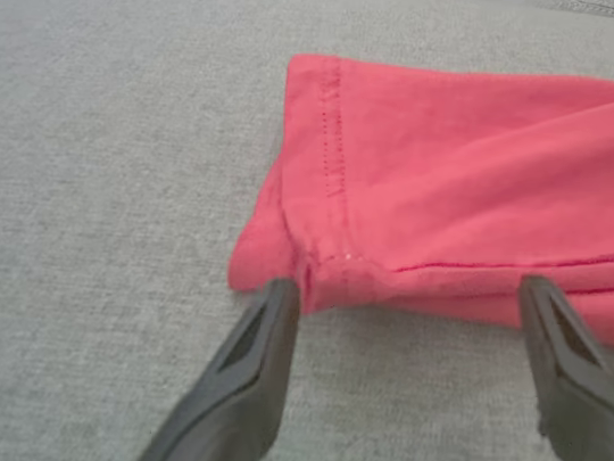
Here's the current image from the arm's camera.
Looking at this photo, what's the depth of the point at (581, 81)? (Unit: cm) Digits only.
18.8
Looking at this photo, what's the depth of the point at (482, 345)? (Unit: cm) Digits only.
13.5
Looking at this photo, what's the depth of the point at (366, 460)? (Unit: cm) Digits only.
11.7
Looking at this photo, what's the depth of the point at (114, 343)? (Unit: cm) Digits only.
14.2
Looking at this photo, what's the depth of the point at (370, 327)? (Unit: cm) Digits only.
14.1
